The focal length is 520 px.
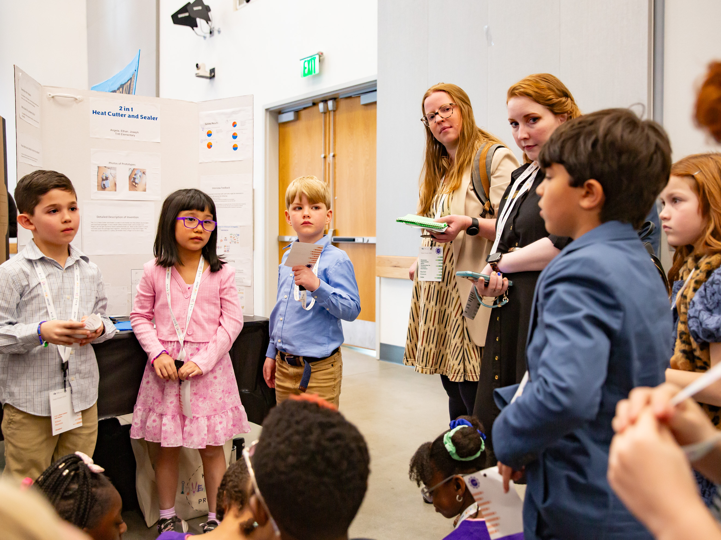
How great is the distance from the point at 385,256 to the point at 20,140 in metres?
3.03

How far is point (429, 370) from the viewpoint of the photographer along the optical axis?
81.2 inches

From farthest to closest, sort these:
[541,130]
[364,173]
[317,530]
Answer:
1. [364,173]
2. [541,130]
3. [317,530]

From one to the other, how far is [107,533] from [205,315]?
88 centimetres

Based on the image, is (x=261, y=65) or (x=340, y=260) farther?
(x=261, y=65)

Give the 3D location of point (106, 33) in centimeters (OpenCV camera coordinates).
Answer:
(-406, -378, 832)

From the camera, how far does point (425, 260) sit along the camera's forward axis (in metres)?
2.03

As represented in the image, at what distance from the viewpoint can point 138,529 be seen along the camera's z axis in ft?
6.85

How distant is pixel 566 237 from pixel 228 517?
1121 millimetres

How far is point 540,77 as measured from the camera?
64.3 inches

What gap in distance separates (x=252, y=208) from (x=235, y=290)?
796 millimetres

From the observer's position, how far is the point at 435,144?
7.20ft

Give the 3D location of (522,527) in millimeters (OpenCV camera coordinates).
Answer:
(345, 550, 1096)

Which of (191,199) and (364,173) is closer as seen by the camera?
(191,199)

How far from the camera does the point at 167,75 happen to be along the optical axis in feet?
25.7

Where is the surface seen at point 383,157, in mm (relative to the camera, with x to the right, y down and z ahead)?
(213, -1039, 4759)

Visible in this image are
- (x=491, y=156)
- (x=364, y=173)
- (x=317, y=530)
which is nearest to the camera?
(x=317, y=530)

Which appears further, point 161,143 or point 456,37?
point 456,37

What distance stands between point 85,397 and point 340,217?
4.00 m

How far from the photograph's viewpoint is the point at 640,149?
89 centimetres

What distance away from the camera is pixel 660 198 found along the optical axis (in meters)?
1.65

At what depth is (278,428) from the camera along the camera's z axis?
857 mm

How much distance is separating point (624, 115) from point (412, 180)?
12.0 feet
